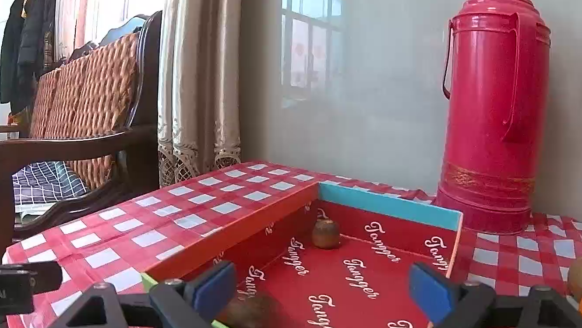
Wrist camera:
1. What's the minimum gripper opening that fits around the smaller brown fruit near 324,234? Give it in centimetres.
2.8
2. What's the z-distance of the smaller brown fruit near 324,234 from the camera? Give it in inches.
13.0
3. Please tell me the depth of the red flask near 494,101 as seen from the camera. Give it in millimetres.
345
